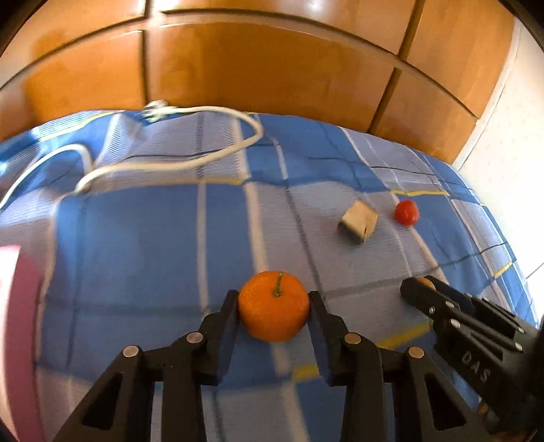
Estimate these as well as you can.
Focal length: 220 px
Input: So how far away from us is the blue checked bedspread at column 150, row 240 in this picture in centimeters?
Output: 12.9
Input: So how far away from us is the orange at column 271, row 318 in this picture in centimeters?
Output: 9.0
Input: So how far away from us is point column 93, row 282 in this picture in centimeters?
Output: 10.2
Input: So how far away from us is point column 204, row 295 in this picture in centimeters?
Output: 12.1
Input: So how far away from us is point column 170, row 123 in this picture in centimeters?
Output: 22.3
